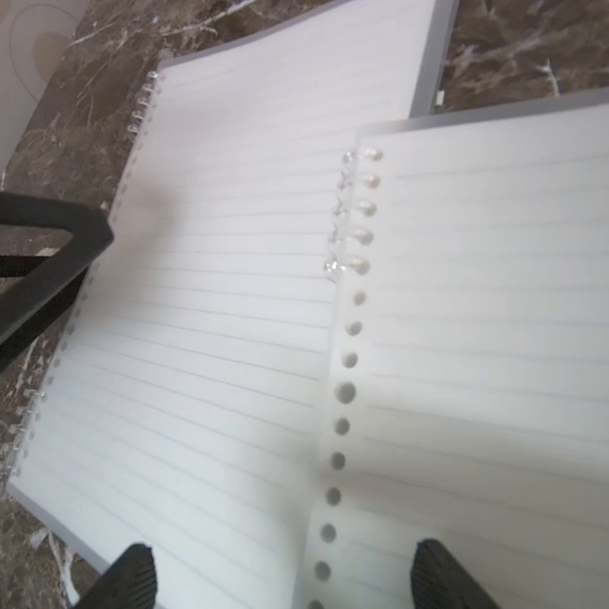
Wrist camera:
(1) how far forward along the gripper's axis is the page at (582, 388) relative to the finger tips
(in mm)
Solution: That'd be 21 mm.
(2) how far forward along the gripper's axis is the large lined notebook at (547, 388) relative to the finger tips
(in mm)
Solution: That'd be 24 mm.
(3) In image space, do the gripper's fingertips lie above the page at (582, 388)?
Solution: No.
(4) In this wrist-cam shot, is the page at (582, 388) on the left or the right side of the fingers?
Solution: Right, judging by the image.
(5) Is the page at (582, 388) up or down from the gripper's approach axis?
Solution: For pointing at the page at (582, 388), the required vertical shift in the gripper's frame is up.
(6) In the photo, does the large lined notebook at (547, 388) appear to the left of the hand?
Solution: No
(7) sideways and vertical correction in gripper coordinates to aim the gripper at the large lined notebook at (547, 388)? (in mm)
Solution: Move the gripper 69 mm to the right and 32 mm up.
